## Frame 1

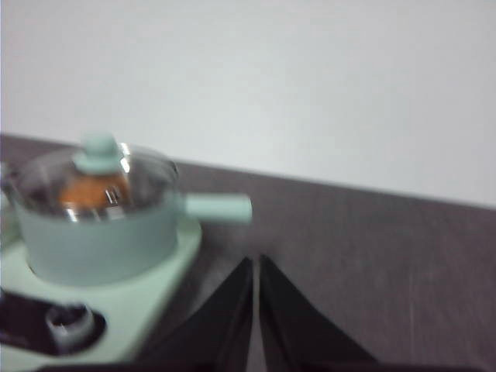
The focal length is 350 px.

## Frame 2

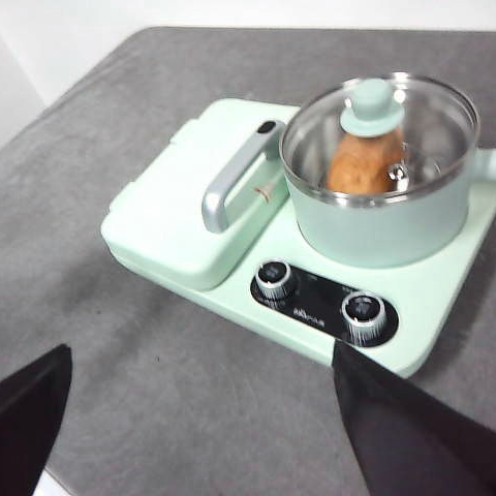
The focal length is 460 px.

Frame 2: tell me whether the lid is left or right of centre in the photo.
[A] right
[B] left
[A] right
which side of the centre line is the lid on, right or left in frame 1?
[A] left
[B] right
[A] left
